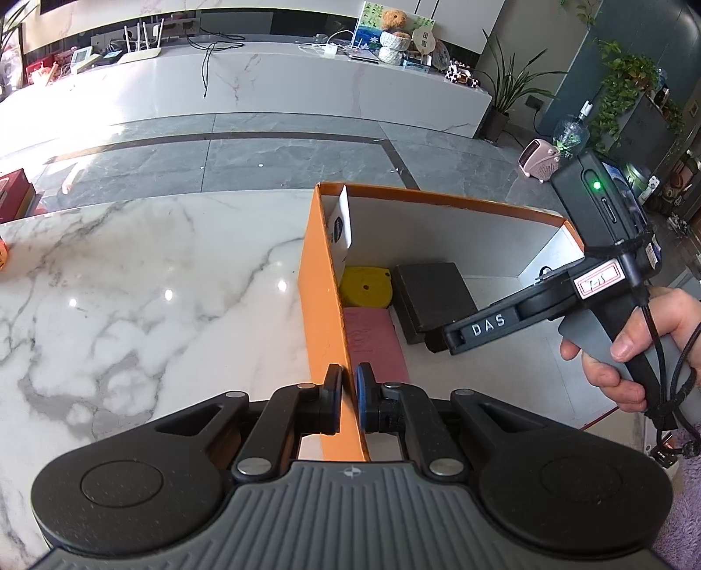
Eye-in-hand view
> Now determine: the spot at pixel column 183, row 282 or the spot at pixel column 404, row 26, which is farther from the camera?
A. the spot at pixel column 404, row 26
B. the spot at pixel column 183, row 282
A.
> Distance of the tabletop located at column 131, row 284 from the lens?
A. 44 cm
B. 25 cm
B.
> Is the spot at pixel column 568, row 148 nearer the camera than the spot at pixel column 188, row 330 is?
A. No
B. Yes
A.
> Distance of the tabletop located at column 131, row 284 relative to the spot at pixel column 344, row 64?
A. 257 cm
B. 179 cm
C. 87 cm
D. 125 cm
D.
